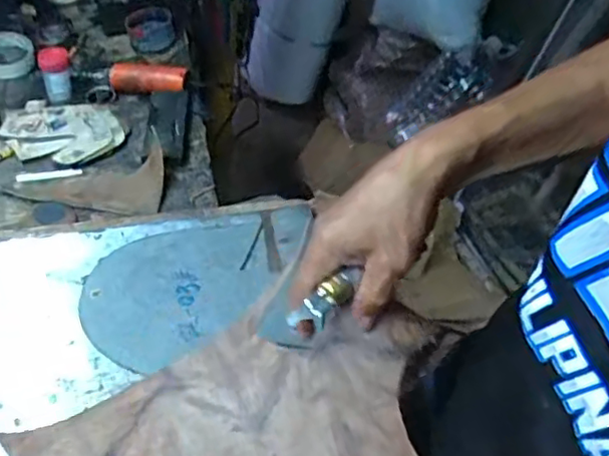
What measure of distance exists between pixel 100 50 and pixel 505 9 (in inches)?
51.07

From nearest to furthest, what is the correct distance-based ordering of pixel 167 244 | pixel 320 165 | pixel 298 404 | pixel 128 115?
1. pixel 298 404
2. pixel 167 244
3. pixel 128 115
4. pixel 320 165

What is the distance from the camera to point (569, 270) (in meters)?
0.318

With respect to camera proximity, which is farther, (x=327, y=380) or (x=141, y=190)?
(x=141, y=190)

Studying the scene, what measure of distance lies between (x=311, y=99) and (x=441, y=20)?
66.8cm

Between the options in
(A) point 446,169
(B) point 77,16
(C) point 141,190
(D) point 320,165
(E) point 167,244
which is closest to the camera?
(A) point 446,169

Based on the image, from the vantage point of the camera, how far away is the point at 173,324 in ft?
1.796

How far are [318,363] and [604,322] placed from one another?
21.1 cm

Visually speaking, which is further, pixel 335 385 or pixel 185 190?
pixel 185 190

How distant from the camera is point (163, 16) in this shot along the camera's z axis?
3.199 ft

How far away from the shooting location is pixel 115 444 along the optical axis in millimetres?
462

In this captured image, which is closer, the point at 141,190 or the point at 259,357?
the point at 259,357

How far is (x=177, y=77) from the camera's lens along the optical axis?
2.810 feet

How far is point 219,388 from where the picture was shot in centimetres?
47.9

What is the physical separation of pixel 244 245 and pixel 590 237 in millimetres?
362

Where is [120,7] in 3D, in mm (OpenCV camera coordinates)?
(-311, -374, 1022)

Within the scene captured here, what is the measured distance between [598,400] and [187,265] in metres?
0.379

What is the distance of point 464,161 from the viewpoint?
429 mm

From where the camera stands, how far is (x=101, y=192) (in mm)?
700

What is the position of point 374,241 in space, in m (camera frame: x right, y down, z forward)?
(0.044, 0.009, 0.420)

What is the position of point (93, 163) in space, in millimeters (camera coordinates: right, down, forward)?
(-262, -81, 742)

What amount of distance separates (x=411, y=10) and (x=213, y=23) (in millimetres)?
941

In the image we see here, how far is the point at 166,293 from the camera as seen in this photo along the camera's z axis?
1.872ft
